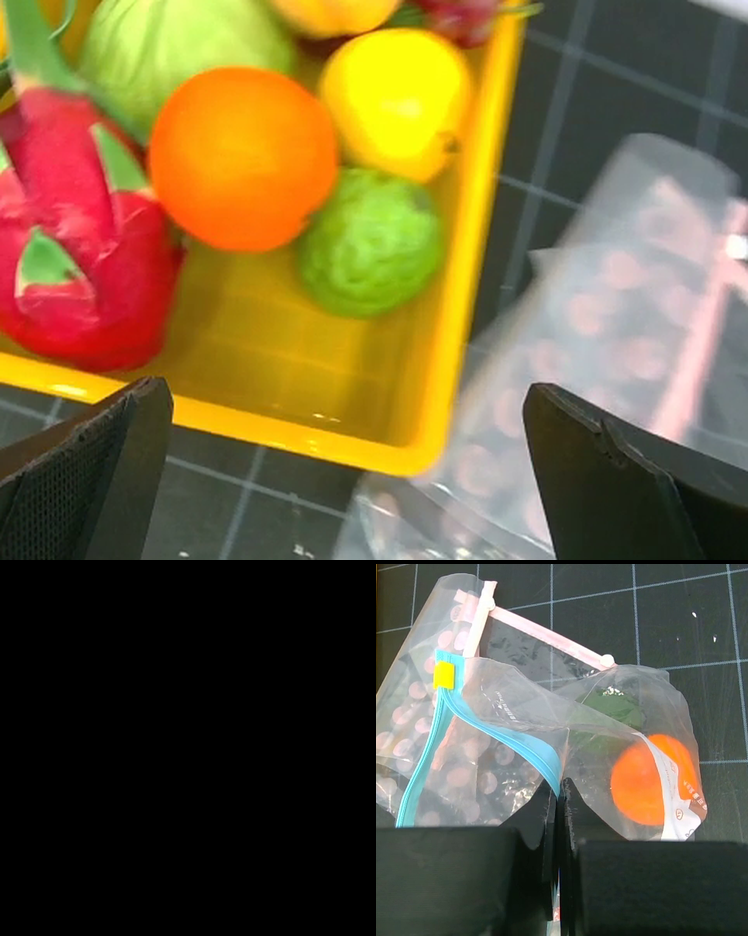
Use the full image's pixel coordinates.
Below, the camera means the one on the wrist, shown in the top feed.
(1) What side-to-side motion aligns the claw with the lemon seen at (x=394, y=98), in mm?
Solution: right: 21mm
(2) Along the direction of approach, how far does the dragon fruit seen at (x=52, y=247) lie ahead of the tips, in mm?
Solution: 85mm
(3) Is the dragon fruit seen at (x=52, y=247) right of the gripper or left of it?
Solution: left
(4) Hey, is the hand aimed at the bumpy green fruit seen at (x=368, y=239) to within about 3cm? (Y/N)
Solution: N
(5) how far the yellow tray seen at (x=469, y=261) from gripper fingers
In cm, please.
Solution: 15.6cm
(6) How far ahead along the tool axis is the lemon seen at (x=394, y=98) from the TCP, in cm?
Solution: 18.7cm
